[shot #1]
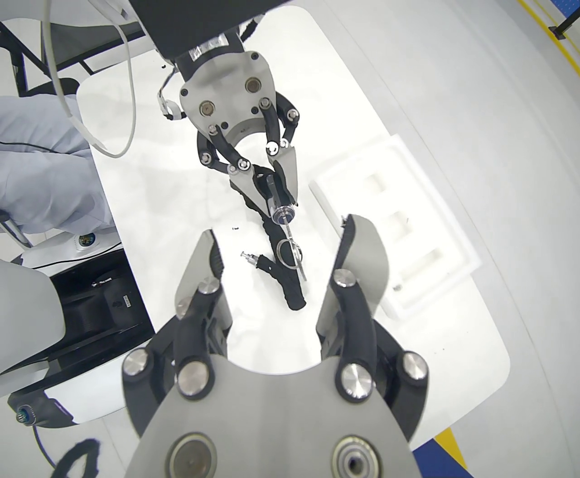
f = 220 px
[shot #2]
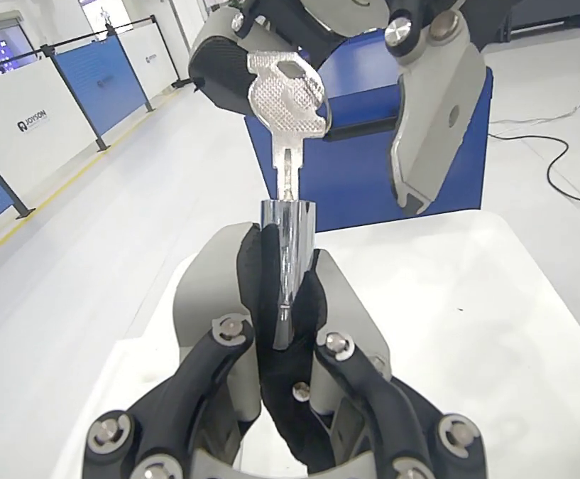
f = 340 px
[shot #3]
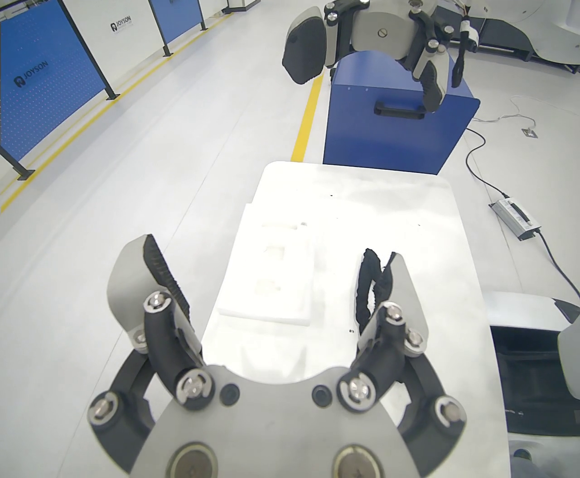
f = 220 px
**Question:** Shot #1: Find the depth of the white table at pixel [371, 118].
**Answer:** Approx. 477 mm.

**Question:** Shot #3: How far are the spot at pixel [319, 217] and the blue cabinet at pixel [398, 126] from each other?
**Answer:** Approx. 378 mm.

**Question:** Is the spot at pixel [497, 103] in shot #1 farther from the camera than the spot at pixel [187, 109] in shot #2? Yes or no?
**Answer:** No.

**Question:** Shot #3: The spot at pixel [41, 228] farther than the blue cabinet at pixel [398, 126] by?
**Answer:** Approx. 855 mm.

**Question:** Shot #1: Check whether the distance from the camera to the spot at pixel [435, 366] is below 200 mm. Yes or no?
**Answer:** No.

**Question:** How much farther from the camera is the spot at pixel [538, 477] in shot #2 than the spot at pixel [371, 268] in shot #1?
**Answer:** 191 mm.

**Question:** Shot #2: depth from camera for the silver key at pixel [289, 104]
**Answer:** Approx. 114 mm.

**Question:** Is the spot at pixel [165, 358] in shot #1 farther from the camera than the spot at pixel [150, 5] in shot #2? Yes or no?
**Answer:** No.

